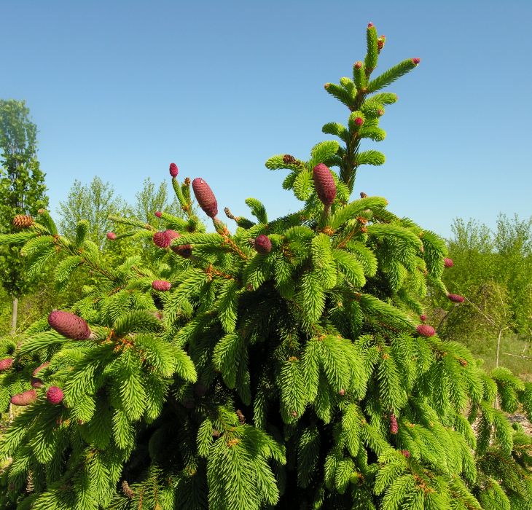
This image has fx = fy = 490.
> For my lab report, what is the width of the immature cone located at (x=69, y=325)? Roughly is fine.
35 millimetres
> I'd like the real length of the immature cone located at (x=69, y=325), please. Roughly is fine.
65 millimetres
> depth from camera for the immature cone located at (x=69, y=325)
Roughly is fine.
691 millimetres
